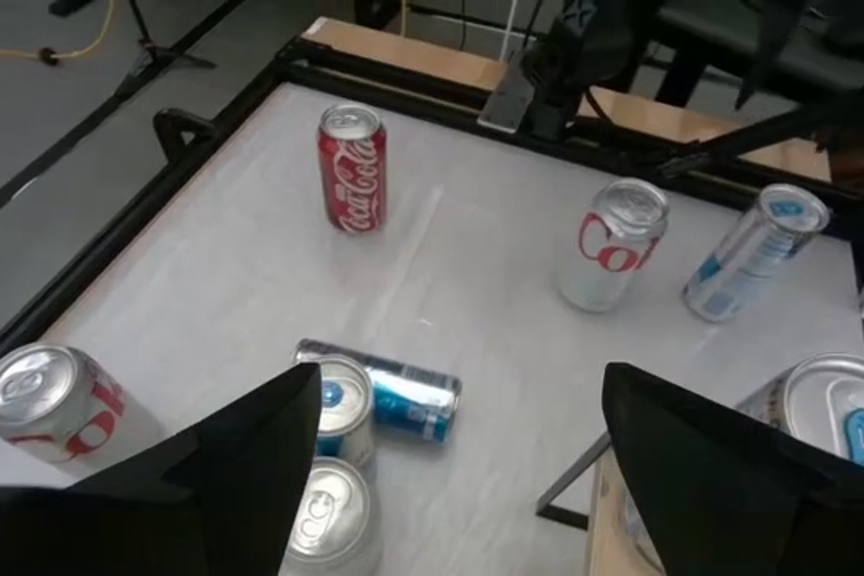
(1) Tell me the sideways distance I'd have to cover to line up with the silver-blue can at (415, 391).
Solution: 0.8 centimetres to the left, roughly.
(2) how far to strafe and how far to raise or lower to aim at the silver-and-red can at (351, 130)
Solution: I'd say 6.4 centimetres to the left and 3.5 centimetres up.
(3) Sideways distance, fingertips to the Coca-Cola can at (63, 413)?
Solution: That's 21.7 centimetres to the left.
